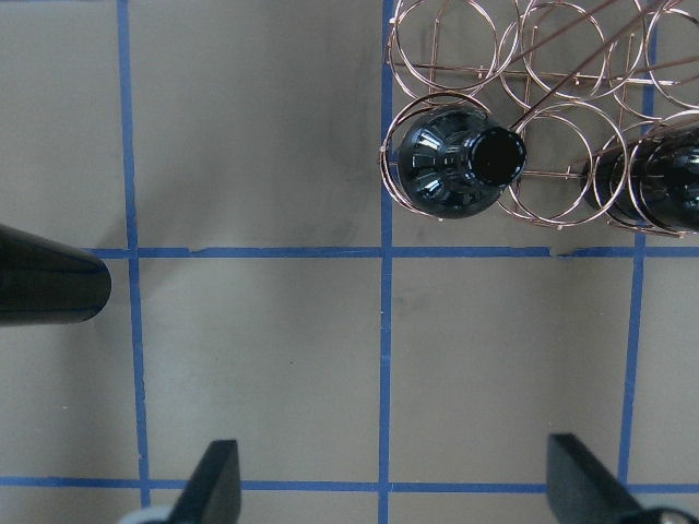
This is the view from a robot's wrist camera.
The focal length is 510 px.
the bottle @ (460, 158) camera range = 23.3 centimeters.
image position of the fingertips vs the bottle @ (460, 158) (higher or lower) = Lower.
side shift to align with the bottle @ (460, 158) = 3.8 centimeters to the right.
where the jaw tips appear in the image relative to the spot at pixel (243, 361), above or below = Below.
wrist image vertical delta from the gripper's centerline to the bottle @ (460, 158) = 9.6 centimeters up.
